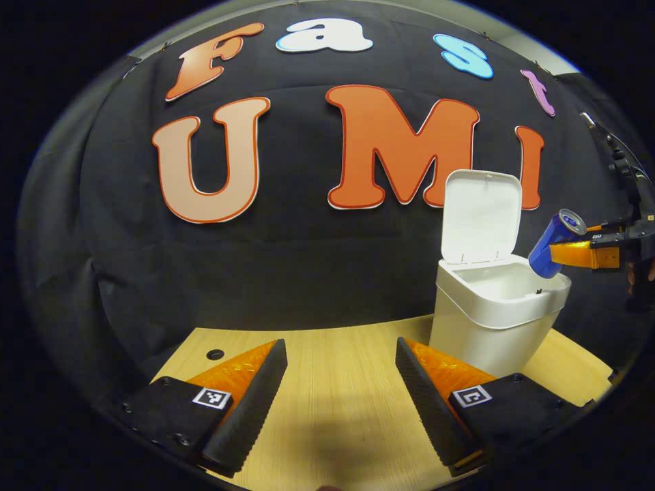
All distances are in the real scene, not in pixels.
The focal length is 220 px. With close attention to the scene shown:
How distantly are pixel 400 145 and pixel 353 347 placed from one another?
1.733ft

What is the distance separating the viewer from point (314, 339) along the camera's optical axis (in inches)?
20.25

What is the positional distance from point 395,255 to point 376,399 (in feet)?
1.15

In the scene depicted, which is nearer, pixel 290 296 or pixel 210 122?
pixel 210 122

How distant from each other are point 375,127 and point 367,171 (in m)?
0.10

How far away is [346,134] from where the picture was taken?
1.185 feet

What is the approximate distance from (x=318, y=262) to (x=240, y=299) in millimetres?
217

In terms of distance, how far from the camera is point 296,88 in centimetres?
32.8

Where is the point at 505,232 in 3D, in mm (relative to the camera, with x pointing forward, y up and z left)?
(339, 34, -363)

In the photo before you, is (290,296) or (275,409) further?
(290,296)

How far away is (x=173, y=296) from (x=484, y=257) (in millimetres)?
733

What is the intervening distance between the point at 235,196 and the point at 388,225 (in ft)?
1.02

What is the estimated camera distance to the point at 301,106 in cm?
34.1

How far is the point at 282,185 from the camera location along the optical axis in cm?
38.9

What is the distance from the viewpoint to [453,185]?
1.040 feet

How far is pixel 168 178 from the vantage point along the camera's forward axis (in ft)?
1.16

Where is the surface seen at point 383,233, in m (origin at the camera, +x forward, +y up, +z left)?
(0.438, 0.028, -0.116)

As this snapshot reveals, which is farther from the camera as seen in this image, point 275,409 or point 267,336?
point 267,336

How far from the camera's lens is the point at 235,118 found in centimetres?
33.4

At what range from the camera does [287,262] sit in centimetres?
44.6

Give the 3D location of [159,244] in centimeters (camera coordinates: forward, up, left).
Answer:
(40.8, 0.6, 39.9)
